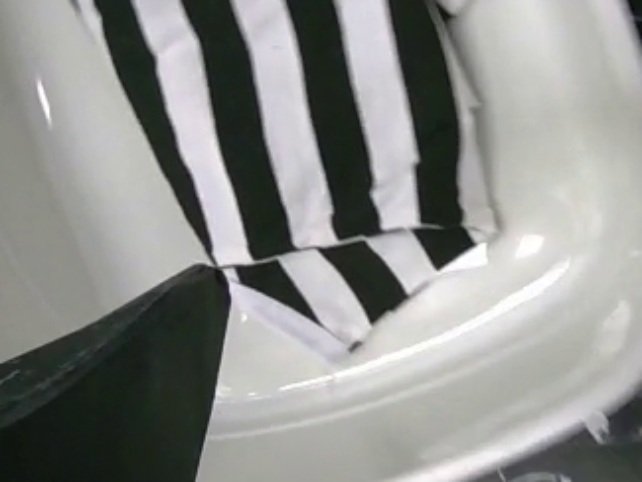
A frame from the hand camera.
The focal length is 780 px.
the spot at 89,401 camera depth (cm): 10
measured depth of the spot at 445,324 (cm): 32
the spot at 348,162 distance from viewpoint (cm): 30
